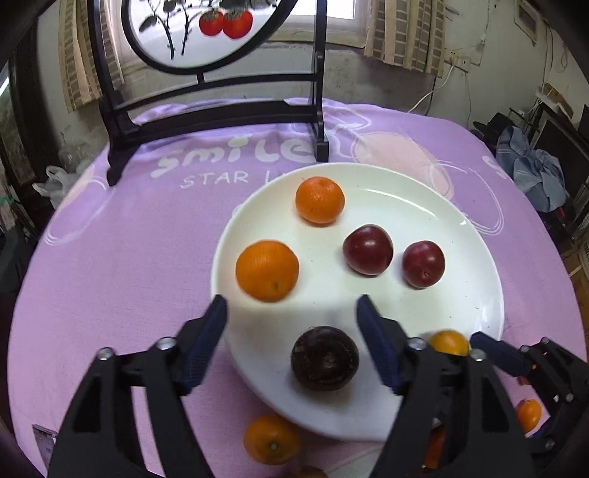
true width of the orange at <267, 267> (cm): 4.6
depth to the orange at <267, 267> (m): 0.155
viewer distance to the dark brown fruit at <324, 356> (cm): 12.4
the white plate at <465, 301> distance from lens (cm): 16.2
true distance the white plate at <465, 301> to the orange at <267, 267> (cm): 18.5
